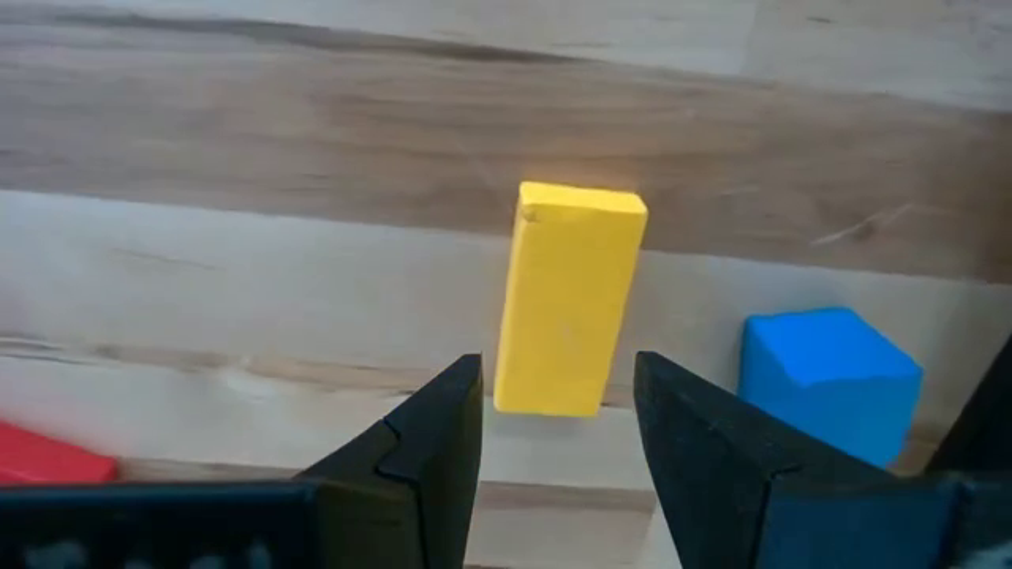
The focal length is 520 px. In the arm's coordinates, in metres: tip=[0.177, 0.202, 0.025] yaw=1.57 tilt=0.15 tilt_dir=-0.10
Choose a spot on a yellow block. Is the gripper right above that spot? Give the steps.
Yellow block: at (565, 301)
Where the gripper would land: (559, 322)
Error right in the picture ≈ 0.001 m
Error up in the picture ≈ 0.006 m
Picture right, in the arm's axes = (cos(yaw), sin(yaw)) = (cos(1.57), sin(1.57)) = (0.001, 1.000)
Picture up, in the arm's axes = (-sin(yaw), cos(yaw)) = (-1.000, 0.001)
Move = error right * picture right + error up * picture up = 0.001 * (0.001, 1.000) + 0.006 * (-1.000, 0.001) = (-0.006, 0.001) m
New position = tip + move = (0.177, 0.202) + (-0.006, 0.001) = (0.171, 0.203) m
Length of the move = sqrt((-0.006)^2 + 0.001^2) = 0.006 m
Lined up (within 0.02 m)? 0.006 < 0.02, so yes
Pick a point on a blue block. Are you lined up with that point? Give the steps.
Blue block: at (830, 380)
Where the gripper would land: (559, 322)
Error right in the picture ≈ 0.063 m
Error up in the picture ≈ -0.007 m
Picture right, in the arm's axes = (cos(yaw), sin(yaw)) = (cos(1.57), sin(1.57)) = (0.001, 1.000)
Picture up, in the arm's axes = (-sin(yaw), cos(yaw)) = (-1.000, 0.001)
Move = error right * picture right + error up * picture up = 0.063 * (0.001, 1.000) + (-0.007) * (-1.000, 0.001) = (0.007, 0.063) m
New position = tip + move = (0.177, 0.202) + (0.007, 0.063) = (0.184, 0.265) m
Length of the move = sqrt(0.007^2 + 0.063^2) = 0.063 m
Lined up (within 0.02 m)? 0.063 >= 0.02, so no
